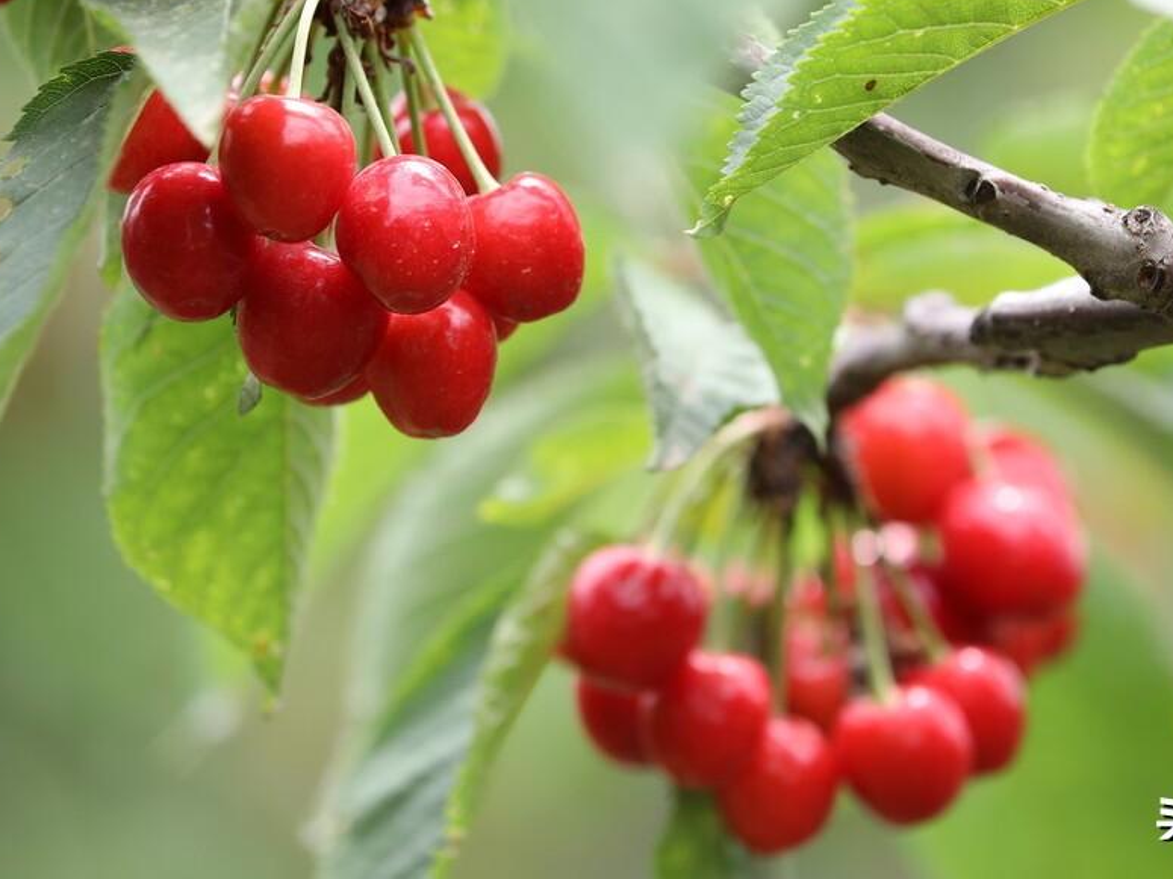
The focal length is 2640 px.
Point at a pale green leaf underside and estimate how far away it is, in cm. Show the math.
Position in the image: (209, 477)
Endpoints: (129, 288), (279, 680)
Span in the image = √((279 − 129)² + (680 − 288)²) = 420 px
Actual span ≈ 5.0 cm
Depth = focal length × actual span / span in the image = 2640 × 5.0 / 420 = 31.4 cm
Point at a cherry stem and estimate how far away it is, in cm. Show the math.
Position in the image: (451, 114)
Endpoints: (409, 29), (489, 189)
Span in the image = √((489 − 409)² + (189 − 29)²) = 179 px
Actual span ≈ 1.9 cm
Depth = focal length × actual span / span in the image = 2640 × 1.9 / 179 = 28.0 cm
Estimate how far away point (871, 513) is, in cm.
37.5
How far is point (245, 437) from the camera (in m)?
0.312
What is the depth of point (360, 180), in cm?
25.4
